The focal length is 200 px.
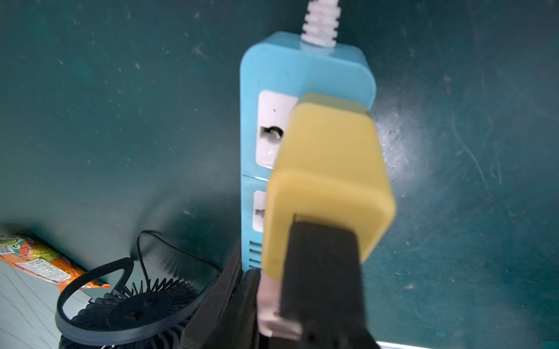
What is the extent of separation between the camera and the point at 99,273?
24.9cm

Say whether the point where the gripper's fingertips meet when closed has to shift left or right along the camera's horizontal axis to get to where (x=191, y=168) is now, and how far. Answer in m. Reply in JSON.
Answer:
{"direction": "left", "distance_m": 0.074}

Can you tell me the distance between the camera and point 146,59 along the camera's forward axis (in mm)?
114

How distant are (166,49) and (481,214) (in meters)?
0.208

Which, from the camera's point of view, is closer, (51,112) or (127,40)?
(127,40)

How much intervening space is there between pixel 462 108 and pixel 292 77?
0.276 ft

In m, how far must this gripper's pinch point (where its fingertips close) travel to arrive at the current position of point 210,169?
0.095

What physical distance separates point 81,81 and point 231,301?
6.52 inches

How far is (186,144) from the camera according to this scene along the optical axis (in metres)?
0.143

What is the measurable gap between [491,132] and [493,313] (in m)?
0.180

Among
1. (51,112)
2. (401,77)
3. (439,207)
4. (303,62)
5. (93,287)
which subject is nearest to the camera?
(303,62)

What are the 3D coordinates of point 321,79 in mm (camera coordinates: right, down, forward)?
(13, -31, 71)

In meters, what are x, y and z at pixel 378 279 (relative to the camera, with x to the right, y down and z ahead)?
(0.089, 0.095, 0.183)

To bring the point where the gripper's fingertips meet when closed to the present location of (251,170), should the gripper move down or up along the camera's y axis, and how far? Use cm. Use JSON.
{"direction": "up", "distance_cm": 5.1}

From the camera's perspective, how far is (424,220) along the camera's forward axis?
0.441ft

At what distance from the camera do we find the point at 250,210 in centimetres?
11.1

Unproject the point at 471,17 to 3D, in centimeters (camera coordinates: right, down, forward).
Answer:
(7.2, -5.5, 7.5)

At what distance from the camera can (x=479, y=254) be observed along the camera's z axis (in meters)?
0.141

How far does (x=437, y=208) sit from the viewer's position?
0.127 m

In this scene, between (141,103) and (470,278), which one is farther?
(470,278)

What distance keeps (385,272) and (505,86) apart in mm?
150

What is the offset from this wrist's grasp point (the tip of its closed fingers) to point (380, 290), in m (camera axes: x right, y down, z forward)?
(0.094, 0.060, 0.098)

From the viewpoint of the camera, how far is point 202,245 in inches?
8.55

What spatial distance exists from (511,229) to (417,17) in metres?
0.137

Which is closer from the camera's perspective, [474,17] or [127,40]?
[474,17]

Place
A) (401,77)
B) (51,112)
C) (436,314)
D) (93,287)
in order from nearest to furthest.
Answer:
(401,77) → (51,112) → (436,314) → (93,287)

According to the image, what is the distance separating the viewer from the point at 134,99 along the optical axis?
0.131m
